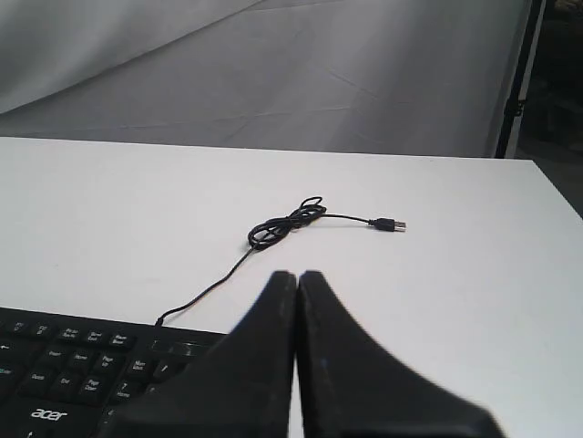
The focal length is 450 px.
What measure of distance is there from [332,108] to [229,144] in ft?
0.891

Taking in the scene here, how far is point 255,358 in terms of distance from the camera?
73 millimetres

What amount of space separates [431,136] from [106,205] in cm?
81.3

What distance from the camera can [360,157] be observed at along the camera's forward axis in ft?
2.161

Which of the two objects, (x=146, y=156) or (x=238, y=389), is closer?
(x=238, y=389)

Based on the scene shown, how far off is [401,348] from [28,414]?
0.856ft

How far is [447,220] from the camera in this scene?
51.4cm

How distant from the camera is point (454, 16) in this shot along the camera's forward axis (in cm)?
96.8

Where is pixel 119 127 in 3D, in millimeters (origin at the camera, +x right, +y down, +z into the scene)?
(-422, -180, 1115)

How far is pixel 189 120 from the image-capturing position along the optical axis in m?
1.100

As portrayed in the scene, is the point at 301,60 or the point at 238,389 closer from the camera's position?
the point at 238,389

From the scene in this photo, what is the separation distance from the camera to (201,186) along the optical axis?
1.898ft

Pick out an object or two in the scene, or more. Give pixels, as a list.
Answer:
- cable [274, 229]

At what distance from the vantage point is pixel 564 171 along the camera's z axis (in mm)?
2132

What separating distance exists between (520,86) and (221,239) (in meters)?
0.839

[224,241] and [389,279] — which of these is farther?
[224,241]

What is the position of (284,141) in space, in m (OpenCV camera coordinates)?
(-0.015, -0.145, 1.116)

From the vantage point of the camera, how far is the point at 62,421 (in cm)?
27.7
